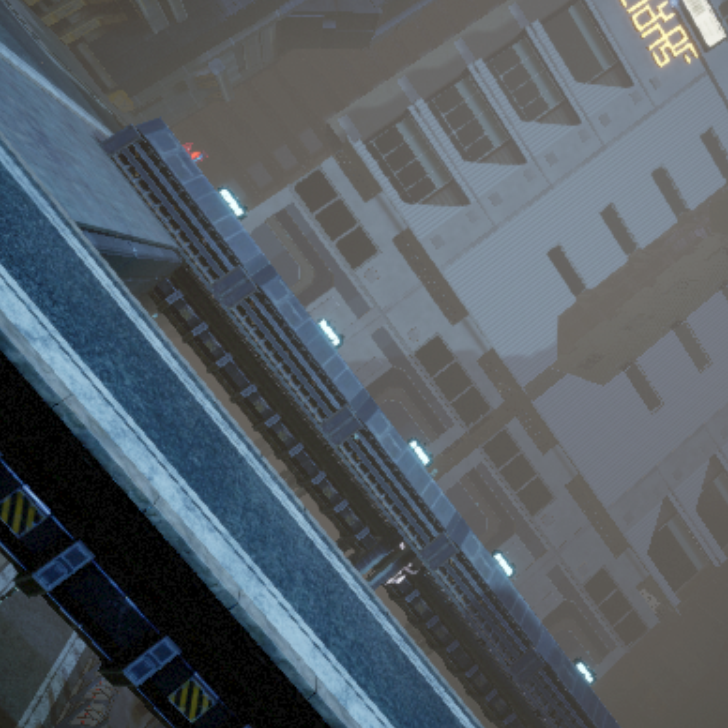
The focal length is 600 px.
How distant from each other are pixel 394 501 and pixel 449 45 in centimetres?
4098

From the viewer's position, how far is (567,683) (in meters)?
24.4

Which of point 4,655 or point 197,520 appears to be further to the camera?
point 4,655

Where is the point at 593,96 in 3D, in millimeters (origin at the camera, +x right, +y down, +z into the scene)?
(19399, -22578, 46545)

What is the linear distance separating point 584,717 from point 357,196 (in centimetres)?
3546

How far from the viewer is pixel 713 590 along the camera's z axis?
57941 mm

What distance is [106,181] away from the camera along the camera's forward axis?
15.9m

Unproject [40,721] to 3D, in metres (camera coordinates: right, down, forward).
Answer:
(-9.86, 10.95, 21.46)

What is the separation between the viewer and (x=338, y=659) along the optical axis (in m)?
7.72

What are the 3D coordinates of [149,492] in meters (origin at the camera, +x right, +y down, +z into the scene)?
(-1.96, 1.16, 6.09)

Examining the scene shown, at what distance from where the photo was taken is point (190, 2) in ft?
116

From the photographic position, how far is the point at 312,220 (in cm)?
4538

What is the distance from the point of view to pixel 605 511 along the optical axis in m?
52.1

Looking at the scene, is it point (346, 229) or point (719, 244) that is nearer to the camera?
point (346, 229)

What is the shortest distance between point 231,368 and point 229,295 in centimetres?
260

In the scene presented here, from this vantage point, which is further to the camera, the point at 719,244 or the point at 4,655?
the point at 719,244

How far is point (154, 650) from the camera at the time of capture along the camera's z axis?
22.3ft

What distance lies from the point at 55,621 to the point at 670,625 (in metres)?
59.5

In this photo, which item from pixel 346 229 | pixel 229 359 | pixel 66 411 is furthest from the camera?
pixel 346 229

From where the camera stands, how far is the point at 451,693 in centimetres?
1196

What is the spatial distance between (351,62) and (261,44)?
20.7 metres

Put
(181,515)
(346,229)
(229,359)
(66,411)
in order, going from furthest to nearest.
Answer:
(346,229)
(229,359)
(181,515)
(66,411)

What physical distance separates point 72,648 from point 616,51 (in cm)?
5309
